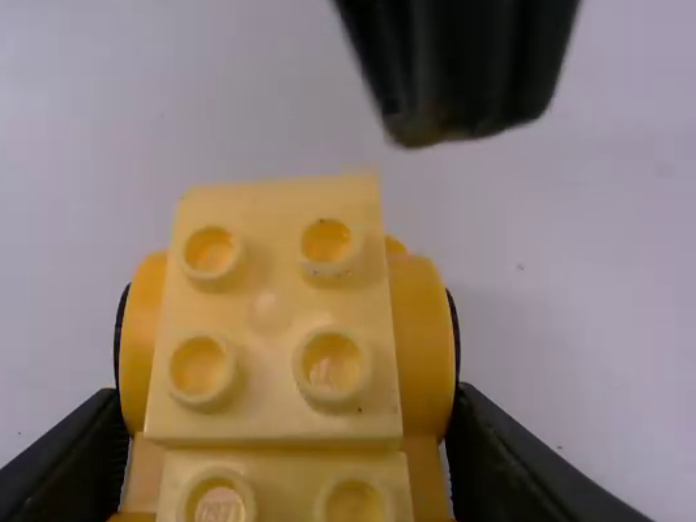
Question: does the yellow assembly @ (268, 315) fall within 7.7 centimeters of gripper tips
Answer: yep

